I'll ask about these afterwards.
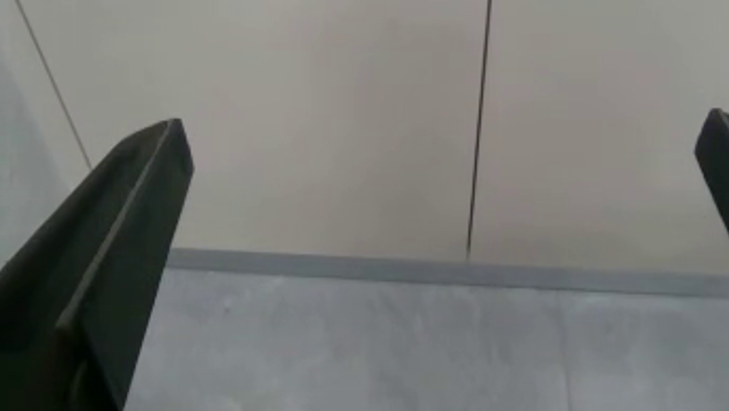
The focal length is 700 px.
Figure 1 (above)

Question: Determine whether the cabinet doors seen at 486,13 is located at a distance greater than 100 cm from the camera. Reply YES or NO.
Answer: NO

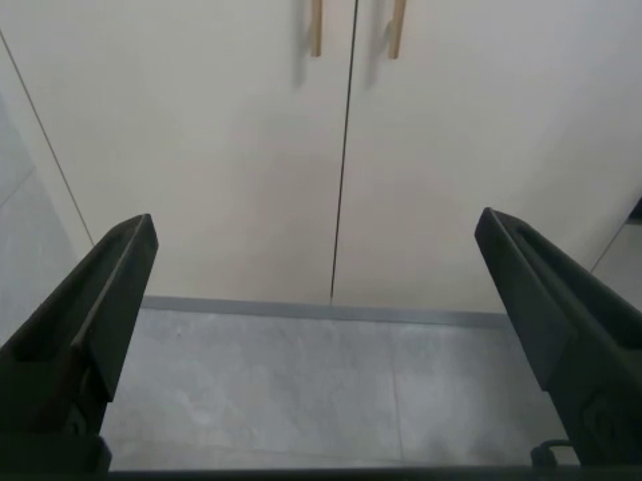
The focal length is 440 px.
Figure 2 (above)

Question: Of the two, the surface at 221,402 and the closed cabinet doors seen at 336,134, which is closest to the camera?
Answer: The closed cabinet doors seen at 336,134

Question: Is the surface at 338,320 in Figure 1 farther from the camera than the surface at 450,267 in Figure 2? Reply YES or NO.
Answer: YES

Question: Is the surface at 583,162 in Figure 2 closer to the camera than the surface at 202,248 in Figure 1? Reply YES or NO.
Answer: YES

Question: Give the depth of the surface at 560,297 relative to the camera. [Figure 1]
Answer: Approximately 85.9 cm

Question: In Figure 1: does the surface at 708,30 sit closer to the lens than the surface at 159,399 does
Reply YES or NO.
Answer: YES

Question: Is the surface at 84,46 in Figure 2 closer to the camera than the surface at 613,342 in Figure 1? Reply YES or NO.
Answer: YES

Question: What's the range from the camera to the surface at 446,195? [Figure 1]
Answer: Approximately 68.8 cm

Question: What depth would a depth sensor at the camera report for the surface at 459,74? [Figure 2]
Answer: Approximately 48.2 cm

